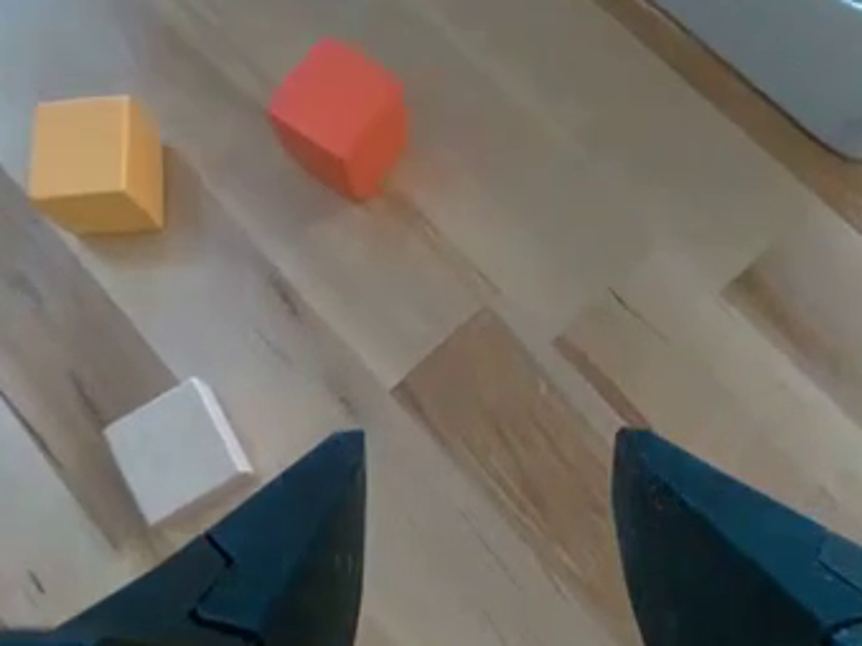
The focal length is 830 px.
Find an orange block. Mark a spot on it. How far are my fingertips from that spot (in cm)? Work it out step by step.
Where the fingertips would meet: at (500, 463), depth ≈ 10.9 cm
Orange block: at (339, 113), depth ≈ 23.0 cm
Forward = object depth − fingertip depth = 23.0 − 10.9 = 12.1 cm
Right of the fingertips ≈ -3.3 cm
Down from the fingertips ≈ -7.7 cm
Straight-line distance = √(forward² + right² + down²) = √(12.1² + (-3.3)² + (-7.7)²) = 14.7 cm
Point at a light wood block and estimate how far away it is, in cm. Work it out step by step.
Pixel: (176, 446)
Edge pixels: (126, 478), (226, 423)
Apparent size = √((226 − 126)² + (478 − 423)²) = 114 px
Actual size ≈ 3.1 cm
Depth = focal length × actual size / apparent size = 830 × 3.1 / 114 = 22.6 cm
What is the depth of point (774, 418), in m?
0.23
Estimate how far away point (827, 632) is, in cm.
6.0
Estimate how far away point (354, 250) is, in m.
0.25
